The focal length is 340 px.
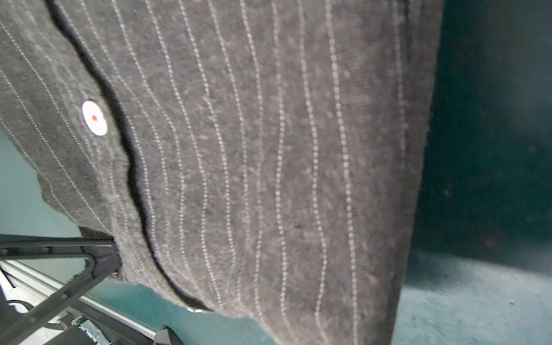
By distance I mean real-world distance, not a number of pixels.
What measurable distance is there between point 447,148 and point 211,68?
0.229ft

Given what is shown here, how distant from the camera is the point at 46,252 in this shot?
219 millimetres

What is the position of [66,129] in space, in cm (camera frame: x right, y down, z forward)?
(-9.6, -1.8, 19.5)

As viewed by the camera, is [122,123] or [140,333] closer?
[122,123]

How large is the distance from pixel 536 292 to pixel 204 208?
0.117m

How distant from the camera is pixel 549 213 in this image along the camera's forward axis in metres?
0.079

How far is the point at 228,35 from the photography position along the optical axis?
0.298 ft

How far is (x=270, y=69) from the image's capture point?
0.087m

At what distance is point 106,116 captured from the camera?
0.150m

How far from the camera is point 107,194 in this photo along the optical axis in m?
0.191

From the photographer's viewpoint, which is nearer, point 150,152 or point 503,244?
point 503,244

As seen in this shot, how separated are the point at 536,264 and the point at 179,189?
127 millimetres

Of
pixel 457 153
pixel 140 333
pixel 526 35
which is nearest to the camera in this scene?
pixel 526 35

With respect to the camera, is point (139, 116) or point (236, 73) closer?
point (236, 73)

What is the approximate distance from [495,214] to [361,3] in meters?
0.069

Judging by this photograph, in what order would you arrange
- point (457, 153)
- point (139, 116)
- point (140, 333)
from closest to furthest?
point (457, 153) < point (139, 116) < point (140, 333)

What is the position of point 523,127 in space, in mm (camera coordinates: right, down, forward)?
(65, -12, 77)

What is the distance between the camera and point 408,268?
0.119 metres

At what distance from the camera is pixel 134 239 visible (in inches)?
7.59

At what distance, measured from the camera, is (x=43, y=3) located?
0.442 ft

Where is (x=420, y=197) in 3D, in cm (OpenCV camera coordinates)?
(4.9, 0.8, 10.6)

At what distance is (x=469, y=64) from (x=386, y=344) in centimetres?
7.2
